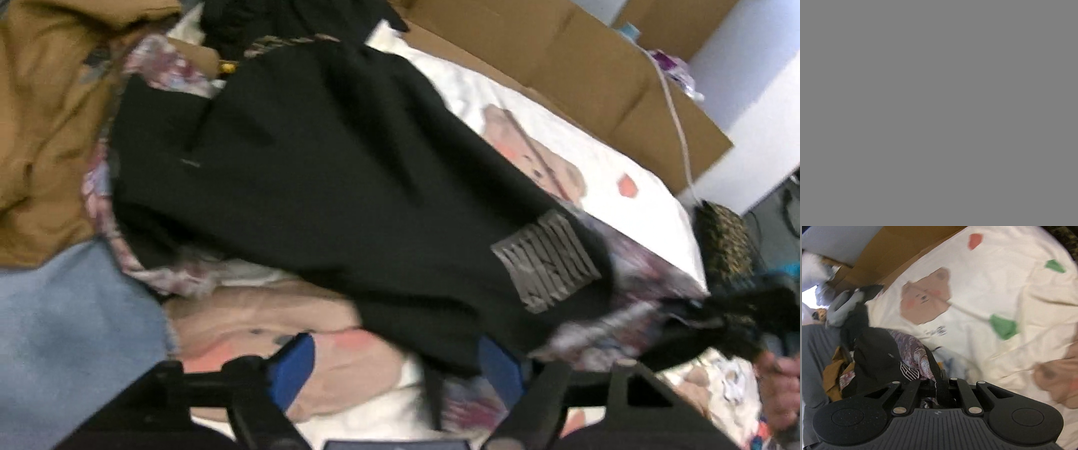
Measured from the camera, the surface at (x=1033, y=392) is 160 millimeters away.
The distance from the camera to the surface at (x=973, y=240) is 291 millimeters.
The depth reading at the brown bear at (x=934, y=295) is 346 millimeters.
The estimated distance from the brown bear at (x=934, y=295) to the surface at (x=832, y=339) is 654 millimeters.
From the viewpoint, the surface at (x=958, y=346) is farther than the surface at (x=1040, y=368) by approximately 116 millimeters.
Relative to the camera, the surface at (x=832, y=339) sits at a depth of 555 millimeters.
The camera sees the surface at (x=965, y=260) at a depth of 302 millimeters.
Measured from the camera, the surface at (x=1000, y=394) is 75 millimeters away.
